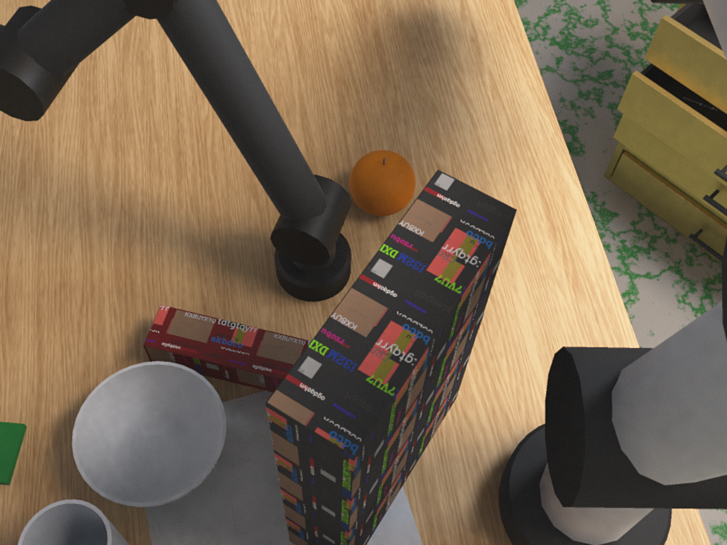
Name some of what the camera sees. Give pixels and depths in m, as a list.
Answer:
- bowl [149, 434]: 0.784 m

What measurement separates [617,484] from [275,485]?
0.328 meters

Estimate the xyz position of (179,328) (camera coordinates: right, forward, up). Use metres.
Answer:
(-0.170, 0.802, -0.052)

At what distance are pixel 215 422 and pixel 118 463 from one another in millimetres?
93

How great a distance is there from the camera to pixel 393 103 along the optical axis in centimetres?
100.0

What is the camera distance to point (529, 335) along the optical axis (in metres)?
0.852

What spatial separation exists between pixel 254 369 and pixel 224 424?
6.0 centimetres

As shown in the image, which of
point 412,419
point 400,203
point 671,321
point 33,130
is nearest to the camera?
point 412,419

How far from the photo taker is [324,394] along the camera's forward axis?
0.478 m

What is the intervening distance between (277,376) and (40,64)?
32.9cm

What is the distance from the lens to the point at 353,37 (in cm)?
105.2

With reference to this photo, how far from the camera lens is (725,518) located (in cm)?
164.8

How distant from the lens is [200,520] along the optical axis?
0.750 metres

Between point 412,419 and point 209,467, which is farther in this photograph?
point 209,467

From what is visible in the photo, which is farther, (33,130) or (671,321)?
(671,321)

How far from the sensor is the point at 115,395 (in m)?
0.778

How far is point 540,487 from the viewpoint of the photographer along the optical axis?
736 mm

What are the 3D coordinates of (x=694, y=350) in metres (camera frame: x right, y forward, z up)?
(0.162, 0.423, -0.038)
